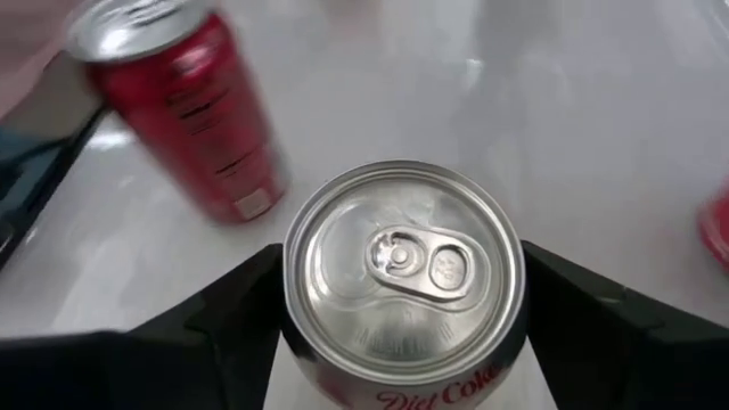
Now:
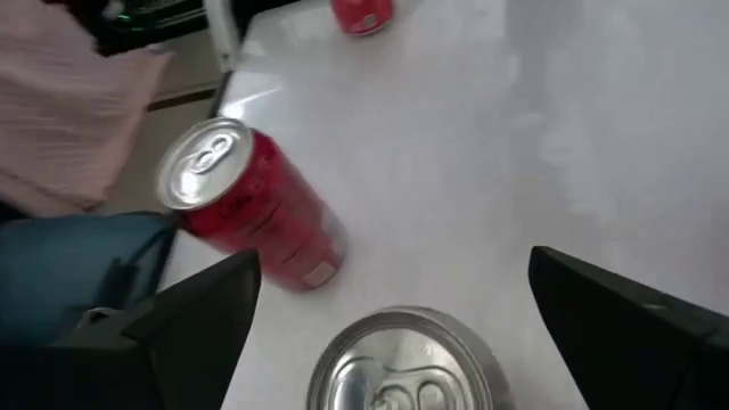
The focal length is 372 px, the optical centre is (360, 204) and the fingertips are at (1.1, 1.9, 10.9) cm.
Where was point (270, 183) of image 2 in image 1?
[218, 62]
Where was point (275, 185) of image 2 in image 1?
[223, 67]
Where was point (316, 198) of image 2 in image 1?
[264, 113]
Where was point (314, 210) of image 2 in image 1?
[261, 125]
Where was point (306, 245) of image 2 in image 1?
[246, 162]
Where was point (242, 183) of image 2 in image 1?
[184, 46]
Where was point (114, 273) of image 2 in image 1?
out of view
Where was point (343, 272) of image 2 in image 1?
[279, 211]
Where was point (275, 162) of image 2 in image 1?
[229, 41]
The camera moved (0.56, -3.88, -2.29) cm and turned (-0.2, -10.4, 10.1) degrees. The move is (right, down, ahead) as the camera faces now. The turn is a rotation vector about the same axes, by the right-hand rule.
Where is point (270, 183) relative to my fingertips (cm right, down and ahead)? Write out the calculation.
In image 1: (218, 62)
Lens distortion: small
Corrected for the turn = (218, 62) rotated by (0.2, 10.4, -10.1) degrees = (270, 88)
Parallax in y = 88 - 183 = -95 px
Pixels from centre = 88 - 204 = -116 px
Depth = (focal length * move down - pixels from centre * move ahead) / parallax = (372 * (-3.88) - (-116) * (-2.29)) / (-95) = (-1443.36 - 265.64) / (-95) = -1709 / (-95) = 18.0 cm
Right of the camera = (x - centre x) * depth / focal length = (270 - 360) * 18.0 / 372 = -4.4 cm
Down from the camera = (y - centre y) * depth / focal length = (183 - 204) * 18.0 / 372 = -1.0 cm
From the fingertips = (right, down, depth) - fingertips = (-4.4, -1.0, 18.0) - (1.1, 1.9, 10.9) = (-5.5, -2.9, 7.1) cm
If I closed now, would that point be between the fingertips? no
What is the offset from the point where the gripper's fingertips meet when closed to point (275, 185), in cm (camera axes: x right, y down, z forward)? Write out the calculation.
In image 1: (223, 67)
Lens distortion: small
Corrected for the turn = (223, 67) rotated by (0.2, 10.4, -10.1) degrees = (275, 92)
Parallax in y = 92 - 185 = -93 px
Pixels from centre = 92 - 204 = -112 px
Depth = (focal length * move down - pixels from centre * move ahead) / parallax = (372 * (-3.88) - (-112) * (-2.29)) / (-93) = (-1443.36 - 256.48) / (-93) = -1699.84 / (-93) = 18.3 cm
Right of the camera = (x - centre x) * depth / focal length = (275 - 360) * 18.3 / 372 = -4.2 cm
Down from the camera = (y - centre y) * depth / focal length = (185 - 204) * 18.3 / 372 = -0.9 cm
From the fingertips = (right, down, depth) - fingertips = (-4.2, -0.9, 18.3) - (1.1, 1.9, 10.9) = (-5.3, -2.8, 7.4) cm
If I closed now, would that point be between the fingertips? no
